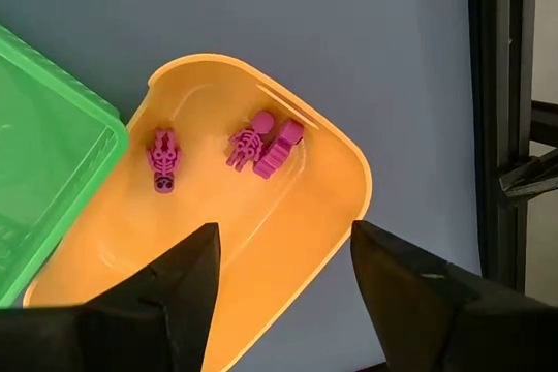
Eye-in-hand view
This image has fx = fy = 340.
end effector to the green tray at (25, 135) axial ... 74 mm
the orange tray at (285, 216) side-to-side offset from the gripper axis ... 8 mm right
the green tray at (25, 135) L/R of the gripper ... Left
forward distance from fingertips along the gripper's axis to the orange tray at (285, 216) ... 78 mm
